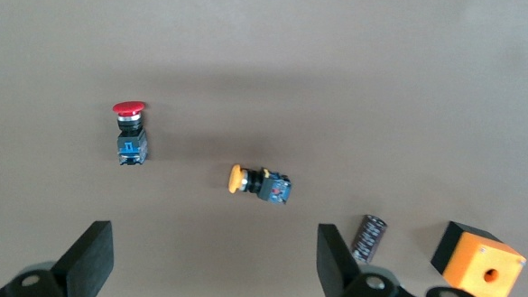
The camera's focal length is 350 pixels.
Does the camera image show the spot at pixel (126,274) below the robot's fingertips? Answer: Yes
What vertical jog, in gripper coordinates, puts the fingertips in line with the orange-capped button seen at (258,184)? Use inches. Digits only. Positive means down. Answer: +3.3
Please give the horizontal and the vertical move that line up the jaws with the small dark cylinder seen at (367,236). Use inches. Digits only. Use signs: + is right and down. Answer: [+7.7, +6.6]
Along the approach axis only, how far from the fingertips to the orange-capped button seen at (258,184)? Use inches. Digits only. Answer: 11.8
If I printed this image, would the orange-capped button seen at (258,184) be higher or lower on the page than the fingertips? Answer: Higher
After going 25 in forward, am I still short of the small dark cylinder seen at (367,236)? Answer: No
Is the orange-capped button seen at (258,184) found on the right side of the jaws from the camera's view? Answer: Yes
